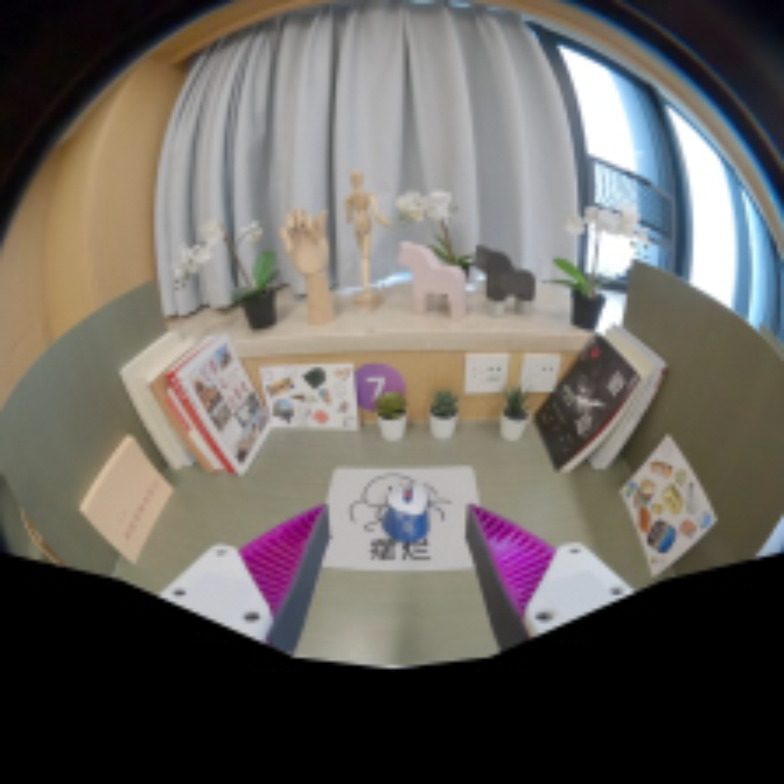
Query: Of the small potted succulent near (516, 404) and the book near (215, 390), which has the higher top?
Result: the book
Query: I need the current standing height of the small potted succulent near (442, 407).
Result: 9.1 centimeters
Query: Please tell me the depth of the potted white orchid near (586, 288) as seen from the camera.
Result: 53.2 centimeters
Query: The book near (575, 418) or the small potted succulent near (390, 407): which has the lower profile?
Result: the small potted succulent
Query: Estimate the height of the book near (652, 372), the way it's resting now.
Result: 24.0 centimeters
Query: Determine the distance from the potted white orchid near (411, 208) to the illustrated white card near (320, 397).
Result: 45.5 centimeters
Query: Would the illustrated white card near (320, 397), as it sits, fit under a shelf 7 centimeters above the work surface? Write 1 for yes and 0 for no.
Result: 0
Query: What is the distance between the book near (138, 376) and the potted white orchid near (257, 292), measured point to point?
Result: 32.2 centimeters
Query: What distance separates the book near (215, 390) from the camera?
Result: 52.3 centimeters
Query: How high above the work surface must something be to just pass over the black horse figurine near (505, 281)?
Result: 35.6 centimeters
